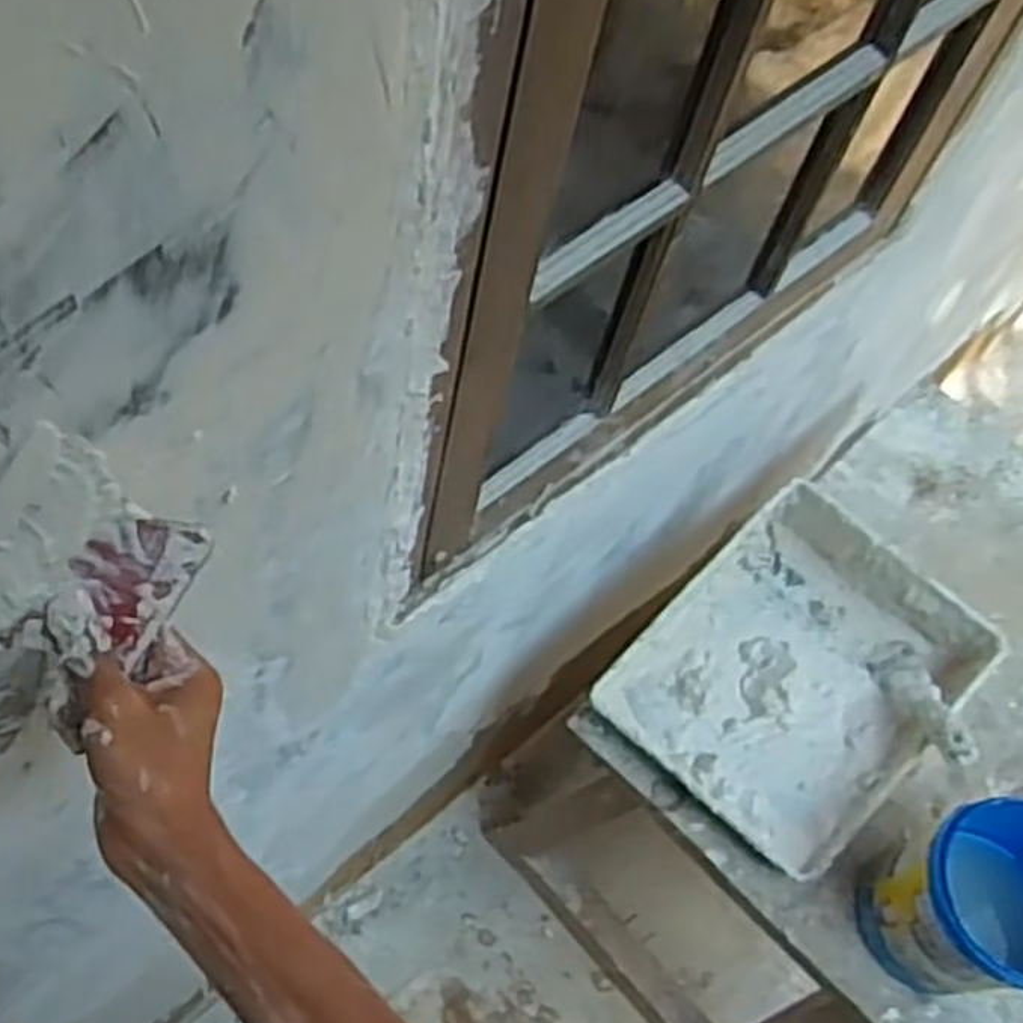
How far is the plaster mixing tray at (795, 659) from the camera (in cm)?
116.8
